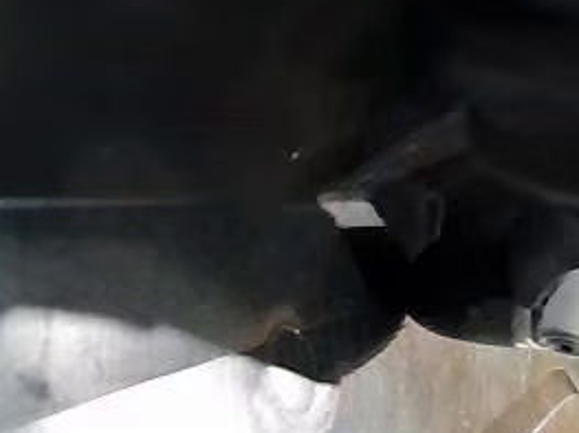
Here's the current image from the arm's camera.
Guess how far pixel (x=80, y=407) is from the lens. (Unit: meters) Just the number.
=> 0.09
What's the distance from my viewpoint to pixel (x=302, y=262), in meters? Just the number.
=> 0.12
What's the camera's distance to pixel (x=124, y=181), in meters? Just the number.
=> 0.10
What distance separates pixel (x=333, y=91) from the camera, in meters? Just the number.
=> 0.10
